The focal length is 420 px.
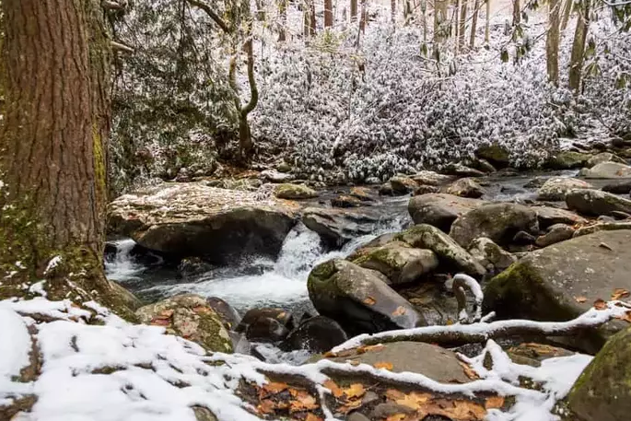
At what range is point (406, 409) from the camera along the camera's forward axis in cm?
188

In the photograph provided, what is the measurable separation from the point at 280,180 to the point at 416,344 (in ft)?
31.9

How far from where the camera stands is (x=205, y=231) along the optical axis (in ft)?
22.0

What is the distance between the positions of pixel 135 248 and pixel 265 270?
245 cm

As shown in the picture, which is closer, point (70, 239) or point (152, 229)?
point (70, 239)

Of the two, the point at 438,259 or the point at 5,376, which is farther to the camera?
the point at 438,259

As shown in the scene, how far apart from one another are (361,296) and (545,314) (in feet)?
5.51

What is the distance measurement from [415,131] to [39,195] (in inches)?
435

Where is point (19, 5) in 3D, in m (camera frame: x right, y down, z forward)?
(-1.64, -1.13, 2.32)

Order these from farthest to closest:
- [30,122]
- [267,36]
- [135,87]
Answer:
[267,36], [135,87], [30,122]

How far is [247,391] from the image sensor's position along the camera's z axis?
1969 mm

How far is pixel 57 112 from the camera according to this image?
93.4 inches

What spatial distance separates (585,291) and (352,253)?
3436 mm

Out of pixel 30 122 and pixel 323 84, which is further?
pixel 323 84

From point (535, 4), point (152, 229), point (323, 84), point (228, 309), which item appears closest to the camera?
point (535, 4)

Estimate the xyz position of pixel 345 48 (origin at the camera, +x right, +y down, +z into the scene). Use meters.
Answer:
(0.99, -5.29, 13.72)

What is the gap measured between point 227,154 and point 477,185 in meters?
7.67

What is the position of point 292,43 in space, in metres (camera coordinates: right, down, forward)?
(-0.73, -5.29, 13.34)

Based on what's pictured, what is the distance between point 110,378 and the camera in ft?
5.48

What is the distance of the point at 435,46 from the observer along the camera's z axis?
12.4 ft

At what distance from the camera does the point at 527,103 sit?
12483mm

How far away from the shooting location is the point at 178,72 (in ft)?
24.3

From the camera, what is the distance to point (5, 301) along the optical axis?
6.80ft
